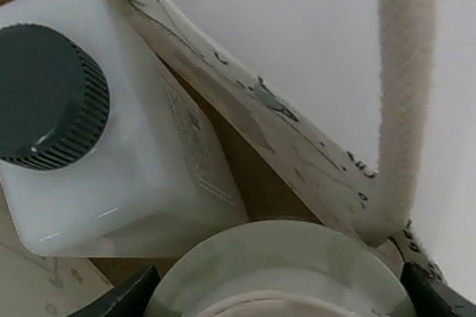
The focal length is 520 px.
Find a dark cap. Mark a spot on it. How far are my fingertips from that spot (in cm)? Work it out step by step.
Where the fingertips would meet: at (281, 276), depth ≈ 14.9 cm
Dark cap: at (32, 92), depth ≈ 12.7 cm
Forward = object depth − fingertip depth = 12.7 − 14.9 = -2.2 cm
Right of the fingertips ≈ -6.1 cm
Down from the fingertips ≈ -4.8 cm
Straight-line distance = √(forward² + right² + down²) = √((-2.2)² + (-6.1)² + (-4.8)²) = 8.1 cm
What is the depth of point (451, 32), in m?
0.309
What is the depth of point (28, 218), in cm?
14.2
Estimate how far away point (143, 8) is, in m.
0.155
